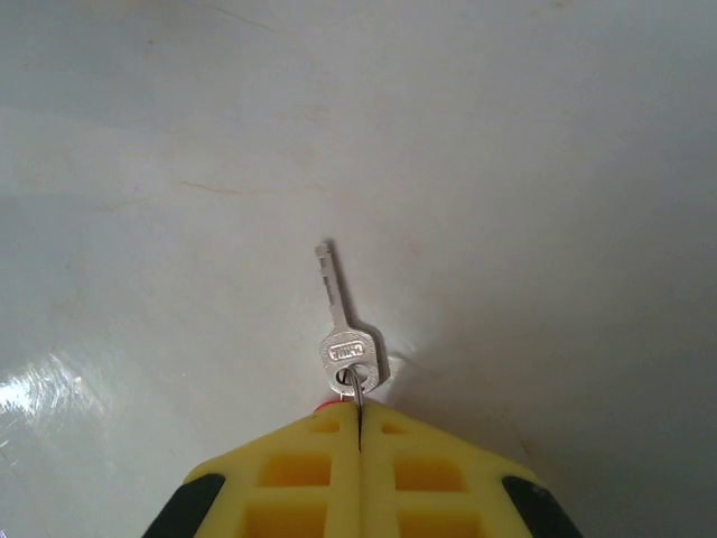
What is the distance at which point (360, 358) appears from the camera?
9.9cm

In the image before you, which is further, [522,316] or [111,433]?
[111,433]

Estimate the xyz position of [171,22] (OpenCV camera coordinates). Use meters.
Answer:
(-0.054, -0.072, 0.128)

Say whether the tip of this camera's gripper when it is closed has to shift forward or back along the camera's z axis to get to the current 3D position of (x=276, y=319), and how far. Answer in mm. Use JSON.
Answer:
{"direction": "forward", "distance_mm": 22}

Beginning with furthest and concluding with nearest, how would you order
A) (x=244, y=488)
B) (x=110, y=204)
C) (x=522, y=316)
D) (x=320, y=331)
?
(x=110, y=204)
(x=320, y=331)
(x=522, y=316)
(x=244, y=488)

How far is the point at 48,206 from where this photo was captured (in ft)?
0.59

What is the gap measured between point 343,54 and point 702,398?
0.09 meters

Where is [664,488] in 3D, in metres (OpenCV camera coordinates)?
(0.051, 0.036, 0.072)

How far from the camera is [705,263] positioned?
67mm

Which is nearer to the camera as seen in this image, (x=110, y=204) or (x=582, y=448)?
(x=582, y=448)

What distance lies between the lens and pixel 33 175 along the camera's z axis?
0.18 metres

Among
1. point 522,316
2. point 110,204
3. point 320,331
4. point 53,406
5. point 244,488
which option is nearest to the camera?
point 244,488

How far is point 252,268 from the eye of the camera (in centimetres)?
11.9

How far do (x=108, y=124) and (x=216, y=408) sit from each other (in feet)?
0.34

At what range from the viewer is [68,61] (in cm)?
16.0

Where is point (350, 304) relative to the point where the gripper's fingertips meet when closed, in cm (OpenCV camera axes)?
(-0.3, -2.5, 0.9)

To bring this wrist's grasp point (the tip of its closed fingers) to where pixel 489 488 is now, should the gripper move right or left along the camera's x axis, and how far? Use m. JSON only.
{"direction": "right", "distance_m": 0.017}

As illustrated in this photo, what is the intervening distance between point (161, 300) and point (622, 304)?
0.13 metres

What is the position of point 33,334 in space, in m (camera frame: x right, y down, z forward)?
(-0.147, 0.030, 0.198)

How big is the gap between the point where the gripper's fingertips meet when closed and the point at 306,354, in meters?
0.03

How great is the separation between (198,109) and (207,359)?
0.07m

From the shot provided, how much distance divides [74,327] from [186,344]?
2.83 inches

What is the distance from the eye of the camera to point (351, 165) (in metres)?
0.10

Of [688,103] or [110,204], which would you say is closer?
[688,103]

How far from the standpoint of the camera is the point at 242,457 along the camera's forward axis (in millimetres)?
69

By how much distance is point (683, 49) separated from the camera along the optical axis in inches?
2.59
